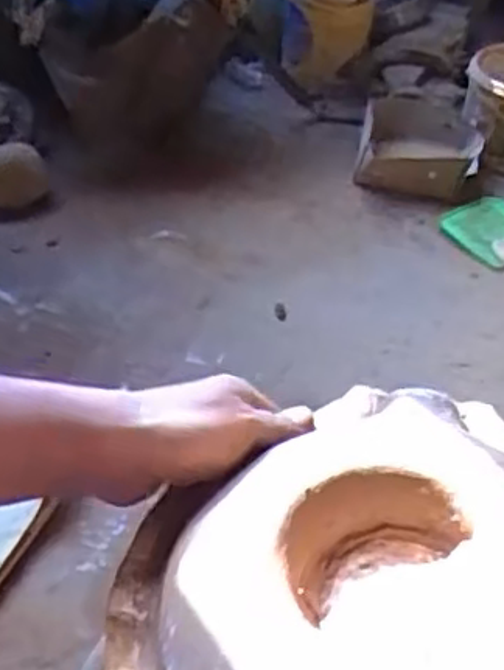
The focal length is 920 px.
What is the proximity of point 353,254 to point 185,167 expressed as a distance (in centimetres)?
28.4

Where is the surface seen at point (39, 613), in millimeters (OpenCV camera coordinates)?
(-195, 259, 851)

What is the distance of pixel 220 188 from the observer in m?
1.400

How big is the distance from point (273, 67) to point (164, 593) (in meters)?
1.236

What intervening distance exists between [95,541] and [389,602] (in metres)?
0.503

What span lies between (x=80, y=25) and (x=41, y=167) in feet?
0.659

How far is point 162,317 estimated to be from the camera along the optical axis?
1.215 metres

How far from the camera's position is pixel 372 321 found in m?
1.221

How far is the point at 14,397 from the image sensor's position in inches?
18.04

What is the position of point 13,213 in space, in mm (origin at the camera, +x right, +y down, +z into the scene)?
(-321, -160, 1316)

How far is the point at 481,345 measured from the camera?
1.169 meters

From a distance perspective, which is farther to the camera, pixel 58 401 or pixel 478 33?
pixel 478 33

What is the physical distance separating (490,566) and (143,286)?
83.2 cm

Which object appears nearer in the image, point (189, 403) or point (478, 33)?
point (189, 403)

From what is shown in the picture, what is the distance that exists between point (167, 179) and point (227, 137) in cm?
23.3

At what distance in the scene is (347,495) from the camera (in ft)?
1.585

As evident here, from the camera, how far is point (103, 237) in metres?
1.278

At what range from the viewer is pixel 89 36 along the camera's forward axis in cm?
133.4

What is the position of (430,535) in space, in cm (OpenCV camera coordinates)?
(9.8, 11.0, 48.7)

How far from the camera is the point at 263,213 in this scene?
1362 mm
